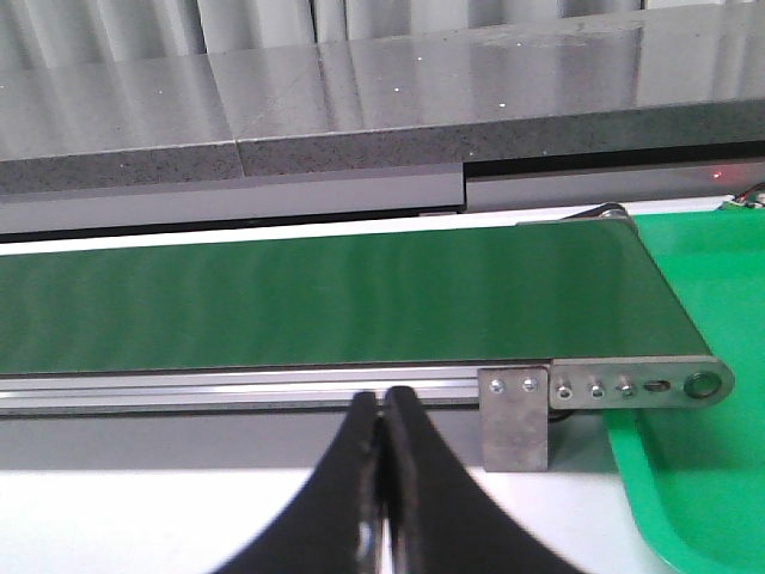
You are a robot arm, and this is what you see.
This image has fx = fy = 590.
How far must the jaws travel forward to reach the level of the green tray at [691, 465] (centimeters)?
Approx. 15.3 centimeters.

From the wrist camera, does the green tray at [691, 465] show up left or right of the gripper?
Right.

